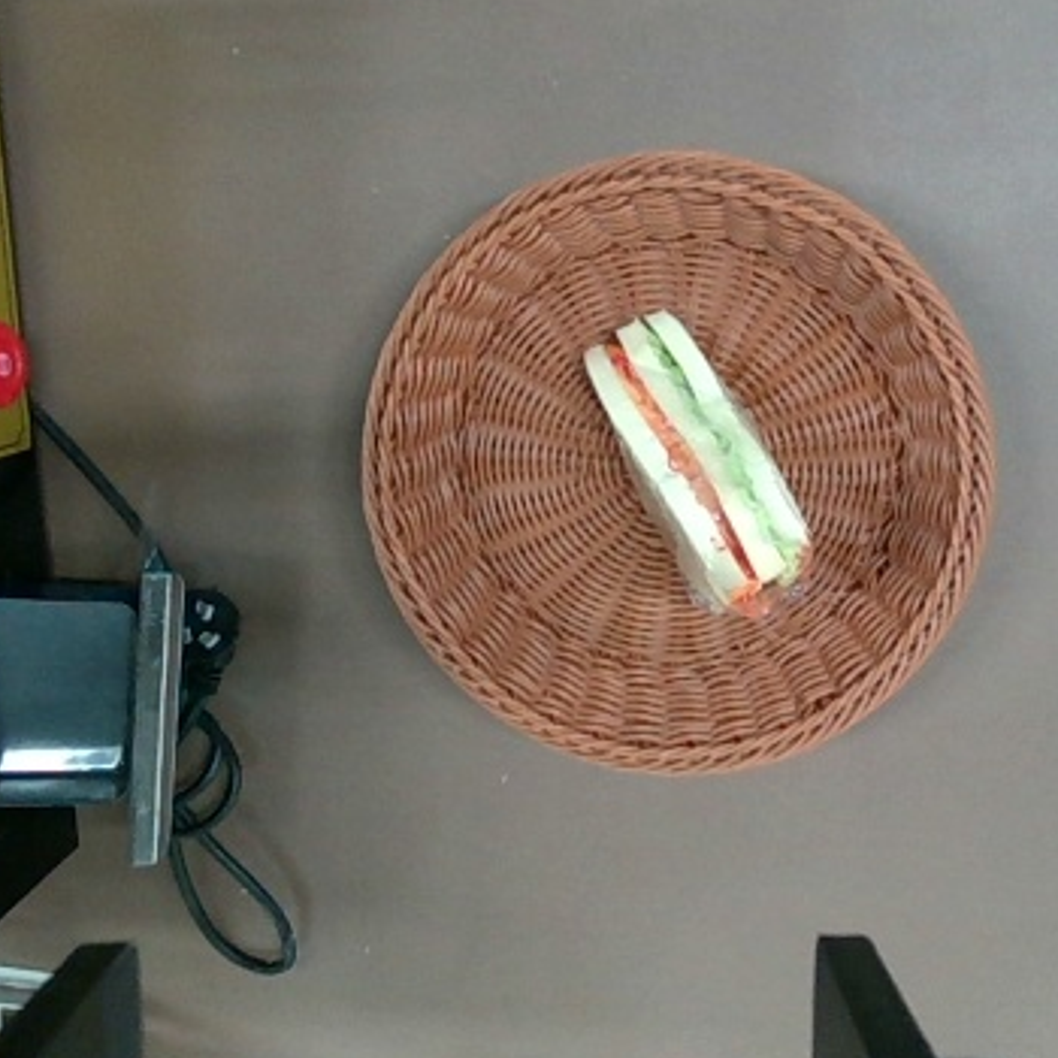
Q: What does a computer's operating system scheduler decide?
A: Which task runs next
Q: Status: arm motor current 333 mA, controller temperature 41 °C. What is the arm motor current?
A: 333 mA
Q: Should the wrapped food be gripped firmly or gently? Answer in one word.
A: Gently
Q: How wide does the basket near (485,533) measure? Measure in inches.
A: 11.5 inches.
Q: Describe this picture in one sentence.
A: A wrapped sandwich lies in a round brown woven basket on a grey surface, with a black cable and some dark equipment on the left.
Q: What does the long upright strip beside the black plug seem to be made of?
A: Metal, by the look of it
